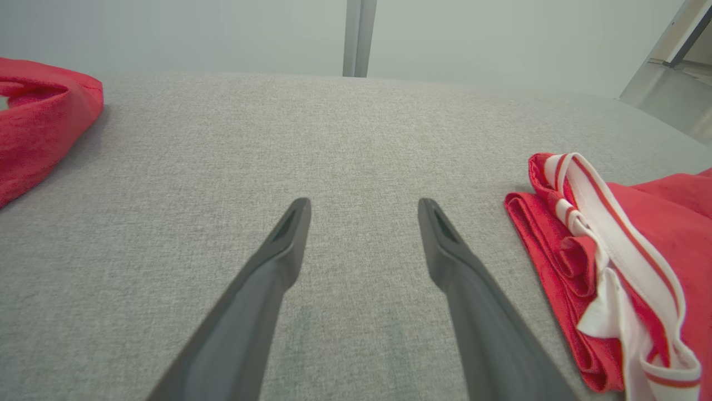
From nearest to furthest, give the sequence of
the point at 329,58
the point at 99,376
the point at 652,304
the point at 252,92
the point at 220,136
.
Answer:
the point at 99,376 → the point at 652,304 → the point at 220,136 → the point at 252,92 → the point at 329,58

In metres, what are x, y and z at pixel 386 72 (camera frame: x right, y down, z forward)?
(0.084, -0.324, 0.737)

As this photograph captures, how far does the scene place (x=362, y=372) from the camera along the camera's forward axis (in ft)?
0.42

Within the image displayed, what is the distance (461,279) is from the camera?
7.3 centimetres

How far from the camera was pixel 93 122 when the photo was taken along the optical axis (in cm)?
21.7

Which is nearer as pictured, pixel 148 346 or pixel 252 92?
pixel 148 346

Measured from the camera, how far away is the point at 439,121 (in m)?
0.30

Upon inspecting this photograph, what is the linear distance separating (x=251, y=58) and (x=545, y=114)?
0.61 m

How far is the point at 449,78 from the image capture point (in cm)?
77.8

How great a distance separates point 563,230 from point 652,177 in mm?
201

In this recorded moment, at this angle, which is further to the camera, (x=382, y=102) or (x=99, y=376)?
(x=382, y=102)

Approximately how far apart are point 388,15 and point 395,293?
27.19 inches

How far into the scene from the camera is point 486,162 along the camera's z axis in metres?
0.25

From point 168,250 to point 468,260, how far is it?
0.16 meters

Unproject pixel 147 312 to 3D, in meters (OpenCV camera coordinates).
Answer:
(-0.105, 0.061, 0.133)

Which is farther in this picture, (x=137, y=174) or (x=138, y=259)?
(x=137, y=174)

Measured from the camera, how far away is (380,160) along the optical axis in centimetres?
23.5

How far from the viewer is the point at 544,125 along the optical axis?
33.1cm

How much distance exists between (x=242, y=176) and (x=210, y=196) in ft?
0.09

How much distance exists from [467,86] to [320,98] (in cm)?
25.1

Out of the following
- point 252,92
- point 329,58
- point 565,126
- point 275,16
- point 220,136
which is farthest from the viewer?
point 329,58

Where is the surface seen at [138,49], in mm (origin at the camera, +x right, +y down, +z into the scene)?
(-476, -313, 576)

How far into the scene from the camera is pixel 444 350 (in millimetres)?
140
